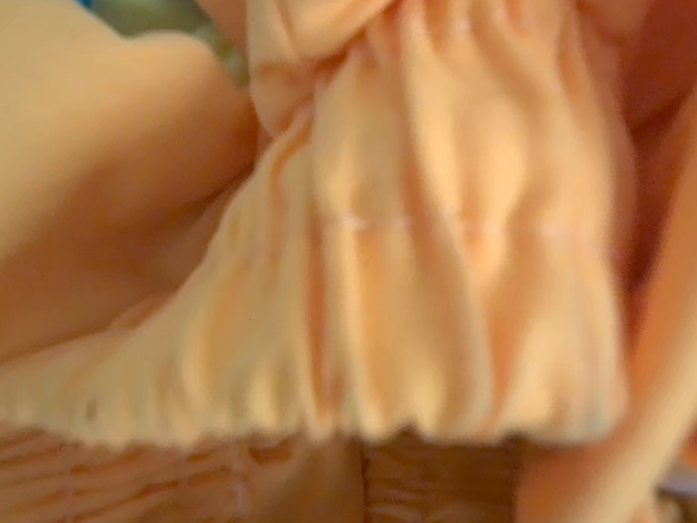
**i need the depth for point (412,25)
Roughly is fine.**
2 in from the camera.

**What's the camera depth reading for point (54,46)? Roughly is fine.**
It's roughly 3 in from the lens.

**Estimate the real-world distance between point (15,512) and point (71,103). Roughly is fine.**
Around 2 in, point to point.

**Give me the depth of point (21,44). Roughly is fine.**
Its depth is about 3 in.

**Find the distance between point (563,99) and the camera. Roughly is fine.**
2 in from the camera.

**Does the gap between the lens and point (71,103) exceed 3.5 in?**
No.

